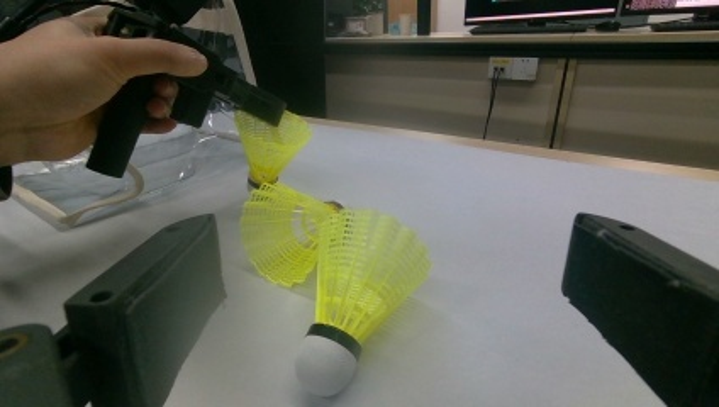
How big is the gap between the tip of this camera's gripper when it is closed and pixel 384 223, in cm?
7.0

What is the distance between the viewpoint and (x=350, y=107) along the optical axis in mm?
1885

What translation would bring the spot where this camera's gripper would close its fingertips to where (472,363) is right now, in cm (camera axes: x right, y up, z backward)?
(4.5, -6.7, -6.0)

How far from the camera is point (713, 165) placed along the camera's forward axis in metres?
1.163

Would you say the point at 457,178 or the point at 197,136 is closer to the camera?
the point at 457,178

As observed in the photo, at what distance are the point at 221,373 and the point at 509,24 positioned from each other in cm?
166.4

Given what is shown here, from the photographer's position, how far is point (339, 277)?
178mm

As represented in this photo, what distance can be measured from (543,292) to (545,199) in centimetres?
12.9

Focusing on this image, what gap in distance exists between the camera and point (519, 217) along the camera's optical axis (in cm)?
29.1

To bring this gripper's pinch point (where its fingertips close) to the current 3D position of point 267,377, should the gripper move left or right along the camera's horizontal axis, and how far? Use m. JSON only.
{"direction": "left", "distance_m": 0.051}

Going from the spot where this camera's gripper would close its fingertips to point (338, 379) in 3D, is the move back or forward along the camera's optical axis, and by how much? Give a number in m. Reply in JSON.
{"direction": "forward", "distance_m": 0.039}

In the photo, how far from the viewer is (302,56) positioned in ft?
4.493

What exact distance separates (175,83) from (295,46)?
1.170 meters

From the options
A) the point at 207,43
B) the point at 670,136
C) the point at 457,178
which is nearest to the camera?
the point at 457,178

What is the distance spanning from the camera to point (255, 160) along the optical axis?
311mm

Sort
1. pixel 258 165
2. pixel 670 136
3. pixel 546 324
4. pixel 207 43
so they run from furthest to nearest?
pixel 670 136 > pixel 207 43 > pixel 258 165 > pixel 546 324

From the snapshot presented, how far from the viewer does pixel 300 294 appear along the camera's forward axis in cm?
22.2

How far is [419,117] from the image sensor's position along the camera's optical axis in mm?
1685

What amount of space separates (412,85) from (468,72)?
0.259 meters

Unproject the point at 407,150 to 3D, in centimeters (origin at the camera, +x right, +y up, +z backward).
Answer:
(6.1, 6.6, -45.0)

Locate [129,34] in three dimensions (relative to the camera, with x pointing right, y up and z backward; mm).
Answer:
(-140, 104, -223)

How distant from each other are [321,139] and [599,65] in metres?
1.201

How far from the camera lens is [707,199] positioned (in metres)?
0.302

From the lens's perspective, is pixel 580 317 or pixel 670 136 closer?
pixel 580 317

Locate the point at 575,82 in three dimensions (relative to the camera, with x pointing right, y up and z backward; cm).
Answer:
(77.2, 43.3, -129.5)

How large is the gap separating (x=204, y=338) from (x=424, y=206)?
199 millimetres
